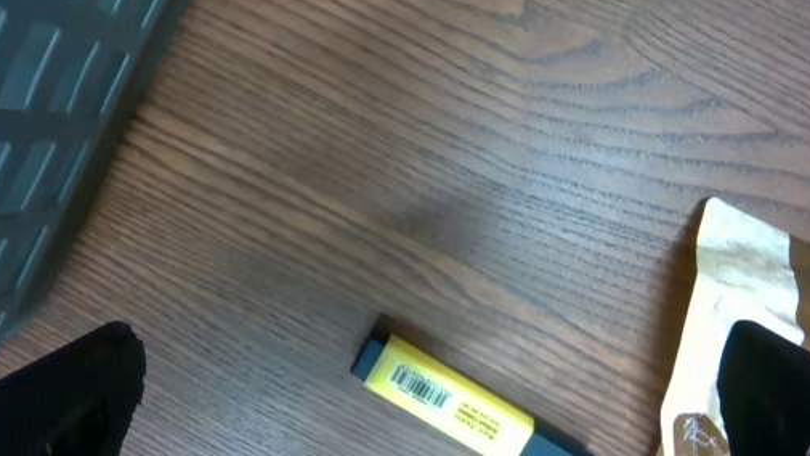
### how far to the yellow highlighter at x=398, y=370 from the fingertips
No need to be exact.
Around 14 centimetres.

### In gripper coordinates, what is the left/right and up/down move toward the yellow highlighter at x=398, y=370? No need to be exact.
1 centimetre to the left, 11 centimetres down.

